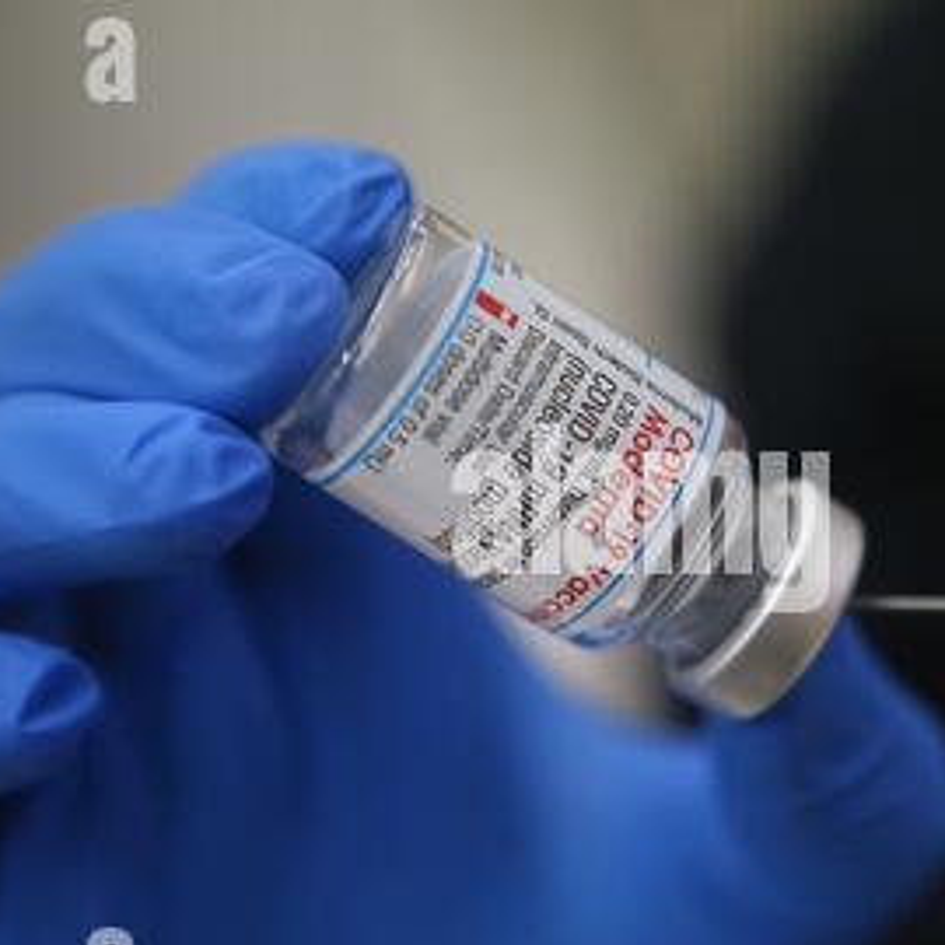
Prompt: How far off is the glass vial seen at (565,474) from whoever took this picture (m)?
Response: 0.176 m.

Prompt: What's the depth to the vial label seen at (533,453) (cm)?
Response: 17.5 cm.

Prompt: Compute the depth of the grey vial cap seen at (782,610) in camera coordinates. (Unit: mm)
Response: 194 mm.

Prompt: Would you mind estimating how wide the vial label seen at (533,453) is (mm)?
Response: 25 mm.

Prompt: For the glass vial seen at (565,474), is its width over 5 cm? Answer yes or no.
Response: No.

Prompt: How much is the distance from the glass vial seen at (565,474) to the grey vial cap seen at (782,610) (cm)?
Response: 2.8 cm.

